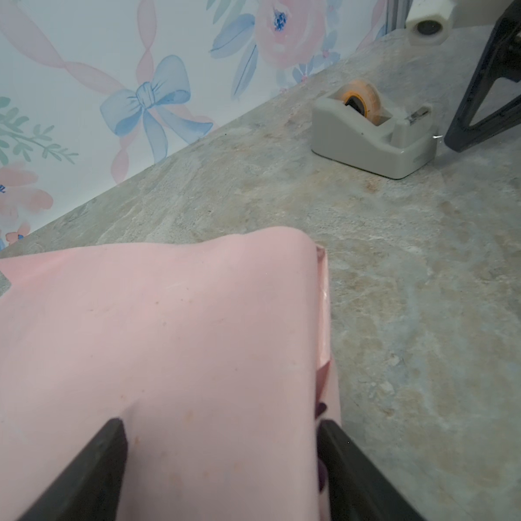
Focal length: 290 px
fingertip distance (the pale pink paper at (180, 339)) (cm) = 3.7
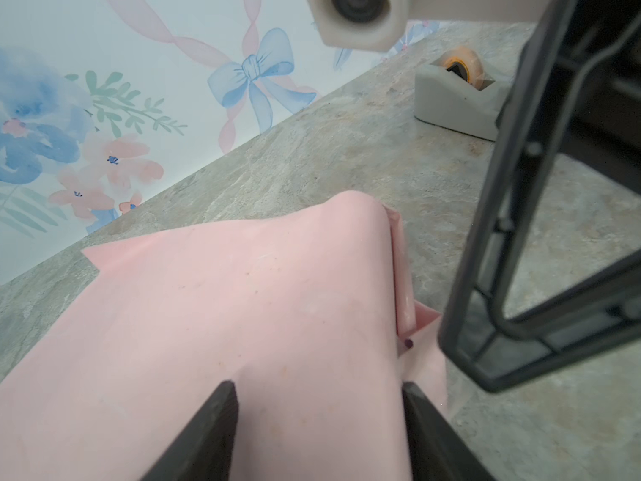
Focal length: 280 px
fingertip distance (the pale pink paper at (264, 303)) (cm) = 4.2
